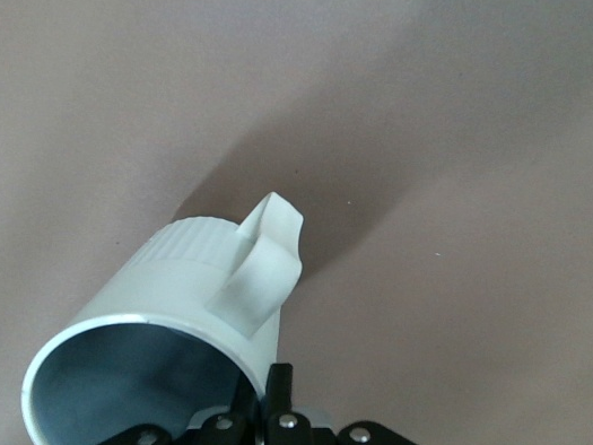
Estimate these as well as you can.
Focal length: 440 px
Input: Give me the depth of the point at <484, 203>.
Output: 22.5 centimeters.
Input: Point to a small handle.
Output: <262, 260>
